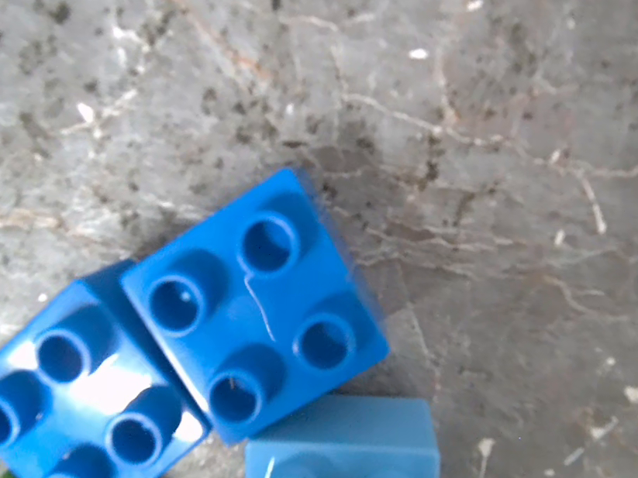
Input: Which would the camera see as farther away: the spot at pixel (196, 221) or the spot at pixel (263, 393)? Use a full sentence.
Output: Between the spot at pixel (196, 221) and the spot at pixel (263, 393), the more distant from the lens is the spot at pixel (196, 221).
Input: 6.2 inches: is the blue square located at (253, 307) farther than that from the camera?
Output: no
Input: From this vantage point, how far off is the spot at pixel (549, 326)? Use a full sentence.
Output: In this image, the depth of the spot at pixel (549, 326) is roughly 3.8 inches.
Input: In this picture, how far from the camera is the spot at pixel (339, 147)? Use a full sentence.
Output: In camera coordinates, the spot at pixel (339, 147) has a depth of 3.8 inches.
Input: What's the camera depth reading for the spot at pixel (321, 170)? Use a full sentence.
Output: In camera coordinates, the spot at pixel (321, 170) has a depth of 3.8 inches.
